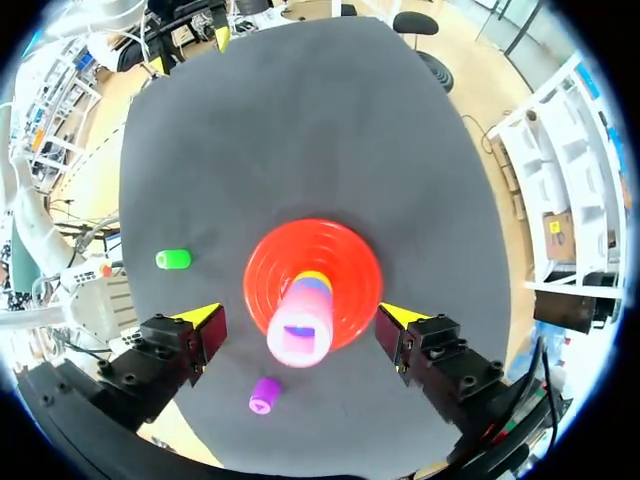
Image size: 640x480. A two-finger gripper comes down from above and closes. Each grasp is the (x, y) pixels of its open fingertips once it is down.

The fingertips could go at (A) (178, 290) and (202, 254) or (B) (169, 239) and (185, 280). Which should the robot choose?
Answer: B

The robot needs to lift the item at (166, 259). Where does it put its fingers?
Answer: [[175, 242], [177, 275]]

